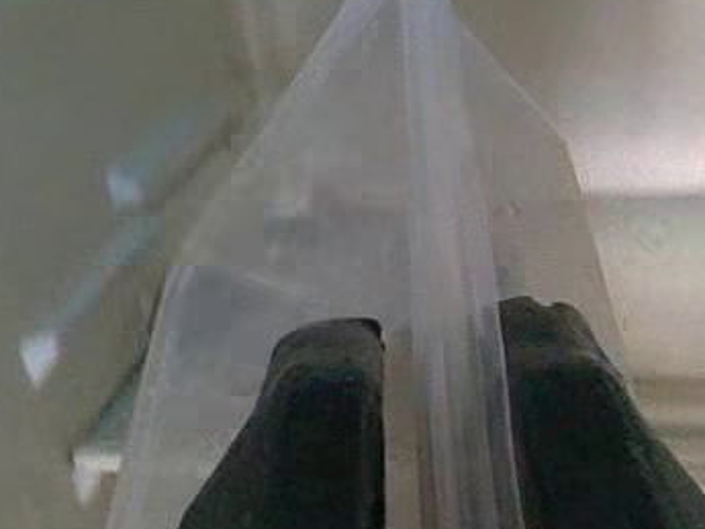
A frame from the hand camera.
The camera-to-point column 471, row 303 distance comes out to 3.4 inches.
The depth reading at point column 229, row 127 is 17.5 inches.
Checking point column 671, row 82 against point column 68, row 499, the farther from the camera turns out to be point column 671, row 82.
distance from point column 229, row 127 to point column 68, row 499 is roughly 8.5 inches
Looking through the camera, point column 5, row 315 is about 10.8 inches away.
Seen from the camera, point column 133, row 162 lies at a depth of 13.8 inches.
